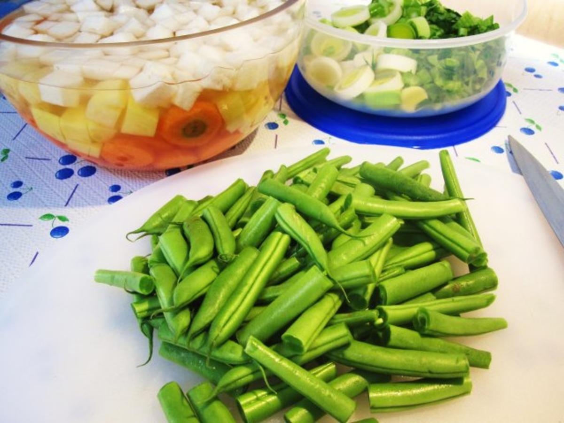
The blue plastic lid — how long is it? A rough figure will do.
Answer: Approximately 125 millimeters
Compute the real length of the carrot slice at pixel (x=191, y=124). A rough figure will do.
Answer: Approximately 34 millimeters
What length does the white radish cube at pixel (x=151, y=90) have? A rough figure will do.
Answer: Approximately 22 millimeters
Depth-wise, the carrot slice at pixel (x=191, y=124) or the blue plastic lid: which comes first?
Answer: The carrot slice
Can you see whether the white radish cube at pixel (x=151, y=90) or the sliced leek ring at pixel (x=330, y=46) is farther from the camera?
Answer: The sliced leek ring
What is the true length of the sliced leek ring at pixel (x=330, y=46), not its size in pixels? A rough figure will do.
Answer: Approximately 24 millimeters
